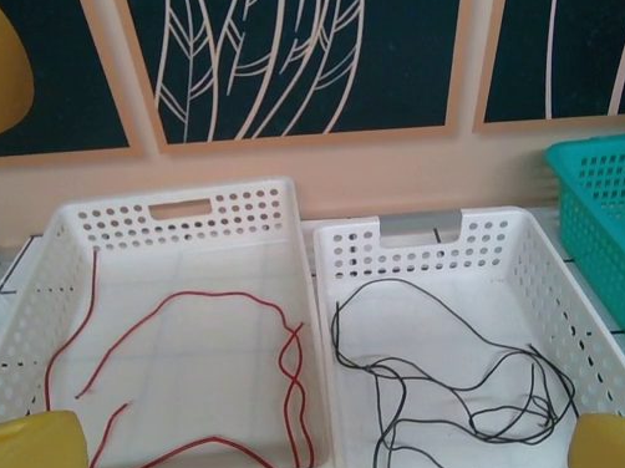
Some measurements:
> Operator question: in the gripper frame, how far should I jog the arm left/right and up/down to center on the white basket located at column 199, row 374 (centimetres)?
left: 11.2 cm / down: 22.0 cm
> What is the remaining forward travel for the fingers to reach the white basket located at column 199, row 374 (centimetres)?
28.2 cm
